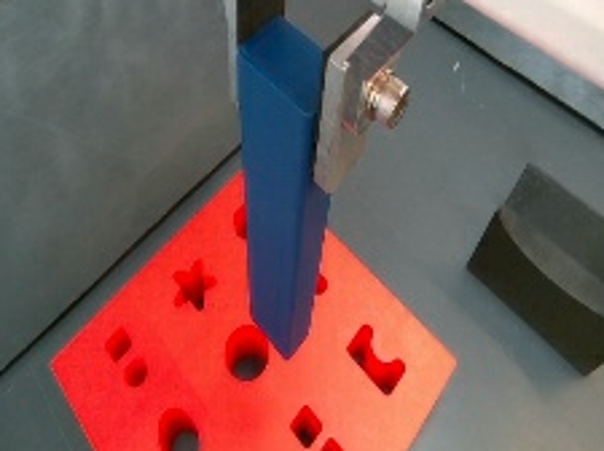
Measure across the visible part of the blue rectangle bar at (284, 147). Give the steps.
Actual size ≈ 14.7 cm
Edges: (279, 19), (292, 352)
Apparent size = sqrt((292 - 279)^2 + (352 - 19)^2) = 333 px
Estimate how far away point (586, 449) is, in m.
0.34
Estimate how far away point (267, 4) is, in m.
0.14
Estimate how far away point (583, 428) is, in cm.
34.7
